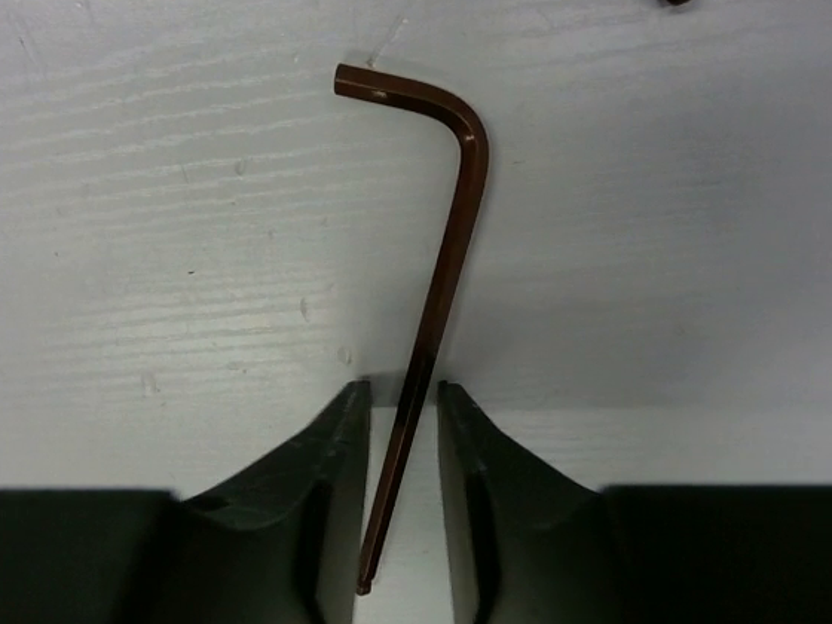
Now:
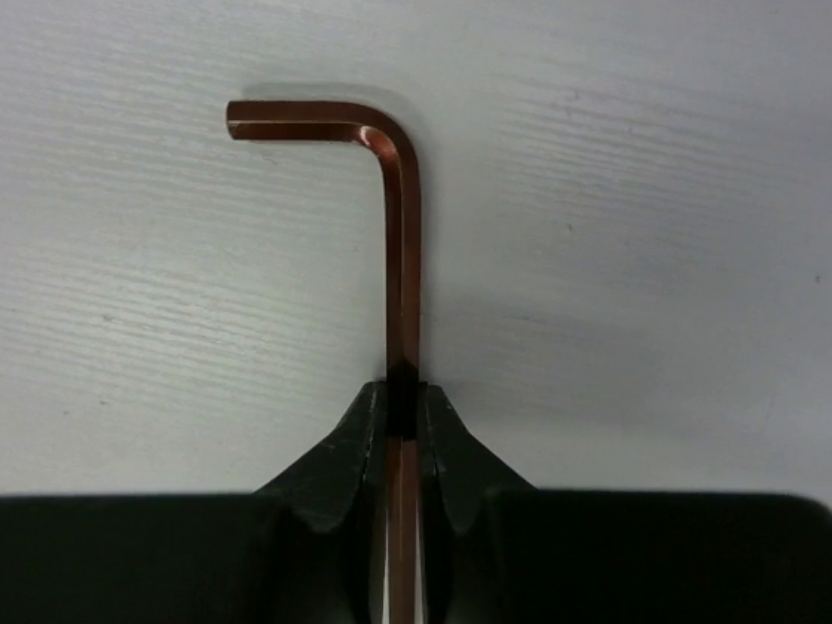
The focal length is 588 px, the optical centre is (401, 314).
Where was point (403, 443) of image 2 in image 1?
moved
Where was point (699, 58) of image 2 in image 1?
out of view
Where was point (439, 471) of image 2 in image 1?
on the gripper
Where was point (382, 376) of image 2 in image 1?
moved
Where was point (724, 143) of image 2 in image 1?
out of view
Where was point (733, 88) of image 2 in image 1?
out of view
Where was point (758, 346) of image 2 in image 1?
out of view
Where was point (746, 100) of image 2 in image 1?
out of view
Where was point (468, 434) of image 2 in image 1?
on the gripper
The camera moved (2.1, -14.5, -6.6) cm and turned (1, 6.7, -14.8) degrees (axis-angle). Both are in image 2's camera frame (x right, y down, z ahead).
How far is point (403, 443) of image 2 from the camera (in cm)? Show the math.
Same point in image 1: it moved, so can't triangulate
Depth ≈ 14.8 cm
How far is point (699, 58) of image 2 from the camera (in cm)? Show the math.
Same point in image 1: out of view, so can't triangulate
Depth ≈ 11.4 cm
